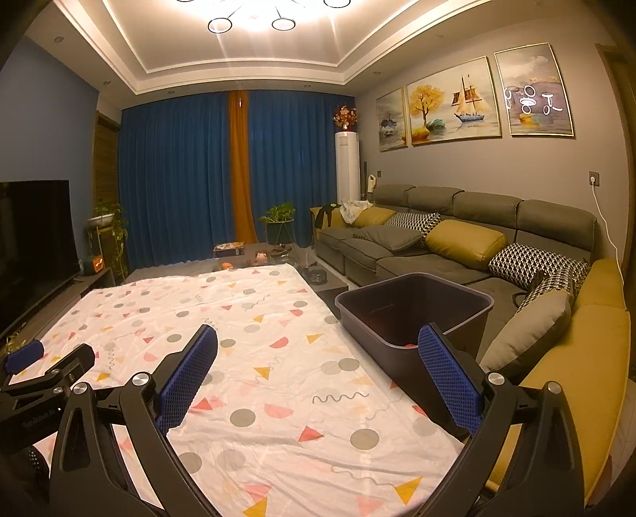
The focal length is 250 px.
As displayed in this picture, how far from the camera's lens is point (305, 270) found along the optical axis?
1.48 m

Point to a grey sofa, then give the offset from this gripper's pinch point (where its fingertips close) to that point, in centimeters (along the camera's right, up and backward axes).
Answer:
(434, 266), offset (79.5, -0.5, -140.4)

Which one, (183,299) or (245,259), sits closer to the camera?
(183,299)

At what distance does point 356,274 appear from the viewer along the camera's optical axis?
215.1 cm

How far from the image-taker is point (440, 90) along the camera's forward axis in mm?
1846

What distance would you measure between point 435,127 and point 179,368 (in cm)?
280.3

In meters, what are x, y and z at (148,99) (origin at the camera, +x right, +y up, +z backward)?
(-2.382, 2.279, -2.286)

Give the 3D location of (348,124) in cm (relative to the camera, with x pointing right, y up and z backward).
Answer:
(47.5, 202.8, -326.1)

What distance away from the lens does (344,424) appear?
0.798 ft

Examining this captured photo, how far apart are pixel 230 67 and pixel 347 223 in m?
2.66

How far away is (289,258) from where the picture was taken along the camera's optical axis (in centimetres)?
120.8

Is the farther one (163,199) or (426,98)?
(163,199)

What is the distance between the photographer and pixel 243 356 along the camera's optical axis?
1.231 ft

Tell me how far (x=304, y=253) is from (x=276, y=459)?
1717 mm

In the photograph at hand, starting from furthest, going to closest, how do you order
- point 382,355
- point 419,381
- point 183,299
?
point 183,299 > point 382,355 > point 419,381

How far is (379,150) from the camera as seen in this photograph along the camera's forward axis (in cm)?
313.9

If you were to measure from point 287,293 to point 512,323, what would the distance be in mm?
619

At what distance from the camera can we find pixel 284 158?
132.22 inches
